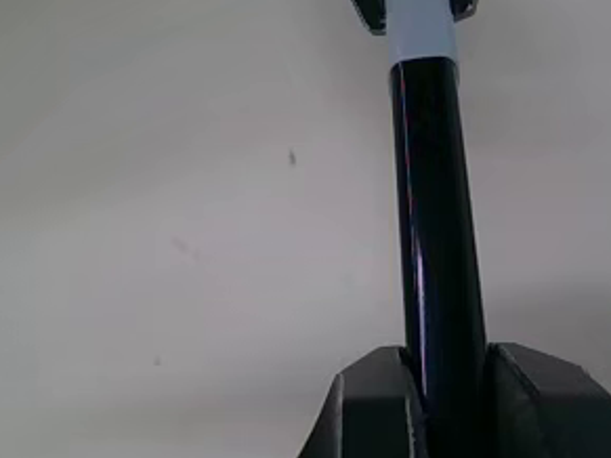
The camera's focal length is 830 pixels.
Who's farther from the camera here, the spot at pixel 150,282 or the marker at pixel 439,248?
The spot at pixel 150,282 is the farther one.
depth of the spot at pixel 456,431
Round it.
It's roughly 3 inches from the lens.
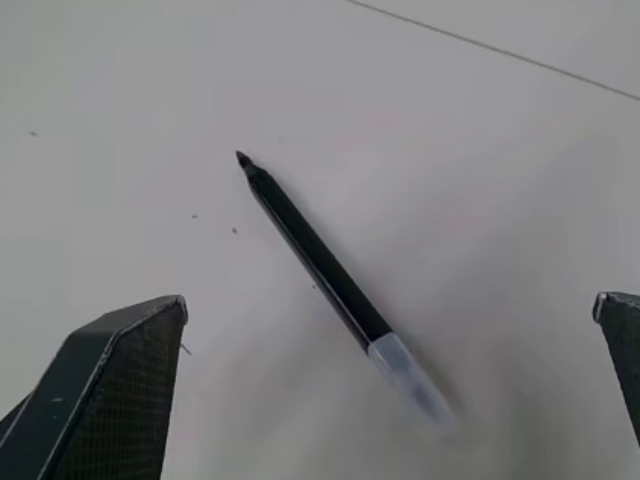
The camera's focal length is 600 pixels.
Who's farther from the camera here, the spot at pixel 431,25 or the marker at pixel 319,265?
The spot at pixel 431,25 is the farther one.
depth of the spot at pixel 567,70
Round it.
It's roughly 9 inches from the lens.
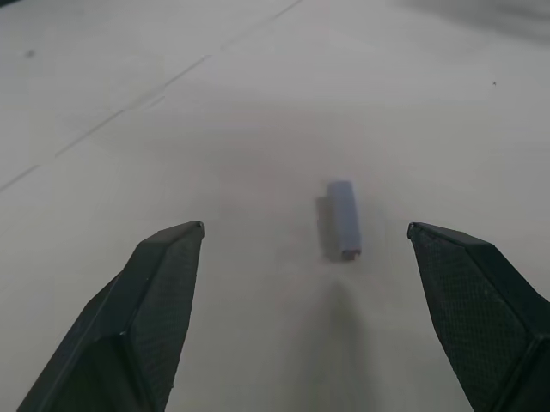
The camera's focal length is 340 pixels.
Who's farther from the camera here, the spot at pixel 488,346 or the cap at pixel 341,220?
The cap at pixel 341,220 is the farther one.
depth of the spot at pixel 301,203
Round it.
It's roughly 6 inches from the lens.
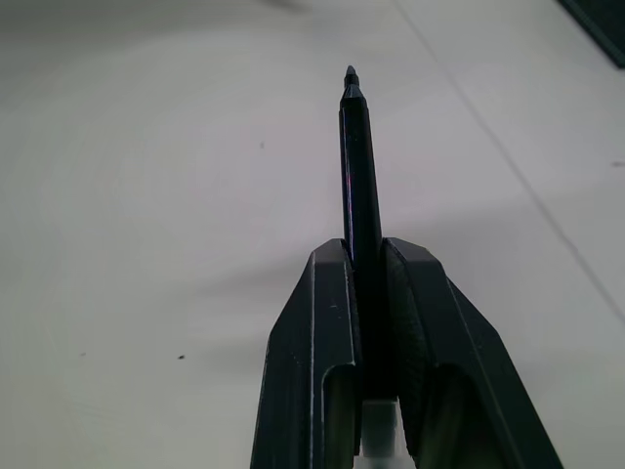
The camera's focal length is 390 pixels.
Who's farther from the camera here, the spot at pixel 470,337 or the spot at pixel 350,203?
The spot at pixel 350,203 is the farther one.
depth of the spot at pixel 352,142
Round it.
It's roughly 4 inches from the lens.
